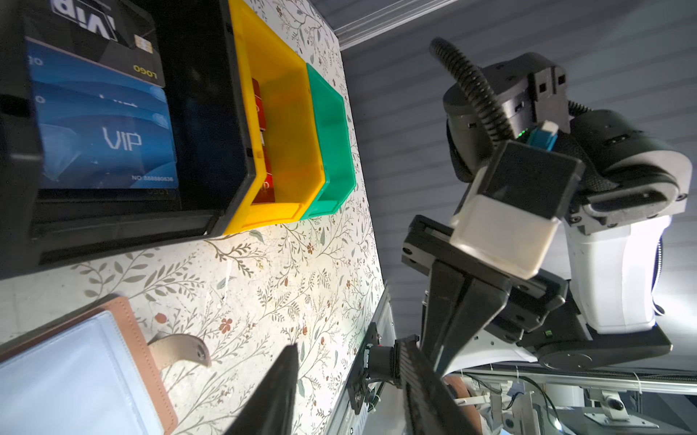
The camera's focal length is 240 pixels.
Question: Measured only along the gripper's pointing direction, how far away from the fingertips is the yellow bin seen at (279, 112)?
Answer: 261 mm.

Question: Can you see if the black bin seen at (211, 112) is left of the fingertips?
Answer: Yes.

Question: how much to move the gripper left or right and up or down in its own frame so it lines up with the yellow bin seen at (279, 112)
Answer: Left: 84 mm, up: 60 mm.

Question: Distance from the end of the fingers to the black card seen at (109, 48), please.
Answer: 229 mm.

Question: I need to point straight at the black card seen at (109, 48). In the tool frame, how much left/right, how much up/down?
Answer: Left: 156 mm, up: 109 mm.

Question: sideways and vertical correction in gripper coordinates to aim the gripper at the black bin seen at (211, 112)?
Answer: Left: 107 mm, up: 70 mm.

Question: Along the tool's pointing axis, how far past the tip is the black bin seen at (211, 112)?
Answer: 143 mm.

